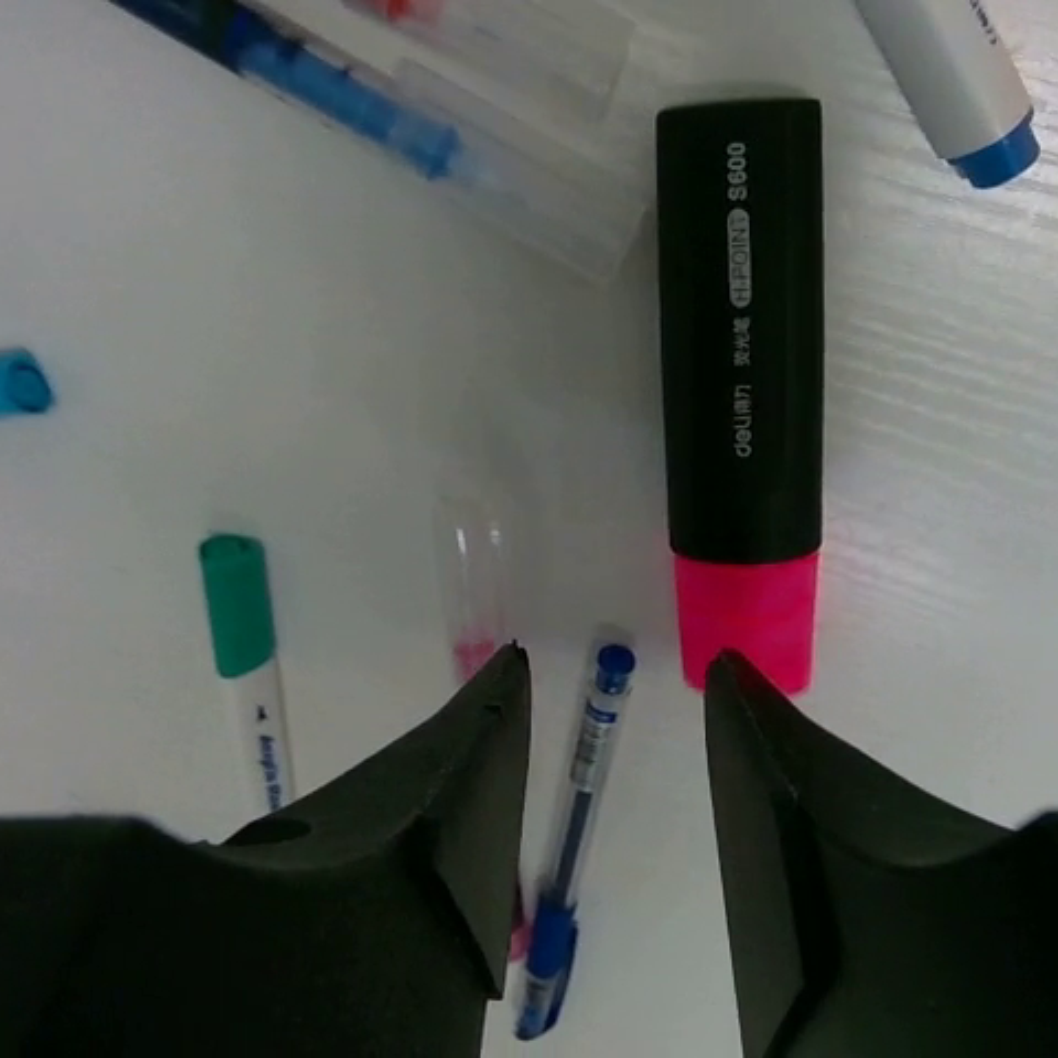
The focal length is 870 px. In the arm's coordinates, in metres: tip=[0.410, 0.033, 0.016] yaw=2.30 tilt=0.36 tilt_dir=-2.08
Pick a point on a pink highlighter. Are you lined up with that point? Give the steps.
Pink highlighter: pixel (737, 164)
Going straight down, the gripper lands at: (636, 575)
Offset right in the picture ≈ 0.016 m
Offset up in the picture ≈ 0.078 m
Picture right, in the arm's axes = (cos(yaw), sin(yaw)) = (cos(2.30), sin(2.30)) = (-0.666, 0.746)
Picture up, in the arm's axes = (-sin(yaw), cos(yaw)) = (-0.746, -0.666)
Move = offset right * picture right + offset up * picture up = 0.016 * (-0.666, 0.746) + 0.078 * (-0.746, -0.666) = (-0.069, -0.040) m
New position = tip + move = (0.410, 0.033) + (-0.069, -0.040) = (0.341, -0.007) m
Length of the move = sqrt((-0.069)^2 + (-0.040)^2) = 0.080 m
Lined up (within 0.02 m)? 0.080 >= 0.02, so no
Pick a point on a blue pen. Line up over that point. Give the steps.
Blue pen: pixel (556, 920)
Going straight down, the gripper lands at: (636, 575)
Offset right in the picture ≈ -0.022 m
Offset up in the picture ≈ -0.108 m
Picture right, in the arm's axes = (cos(yaw), sin(yaw)) = (cos(2.30), sin(2.30)) = (-0.666, 0.746)
Picture up, in the arm's axes = (-sin(yaw), cos(yaw)) = (-0.746, -0.666)
Move = offset right * picture right + offset up * picture up = -0.022 * (-0.666, 0.746) + (-0.108) * (-0.746, -0.666) = (0.095, 0.056) m
New position = tip + move = (0.410, 0.033) + (0.095, 0.056) = (0.505, 0.089) m
Length of the move = sqrt(0.095^2 + 0.056^2) = 0.110 m
Lined up before moving (within 0.02 m)? 0.110 >= 0.02, so no
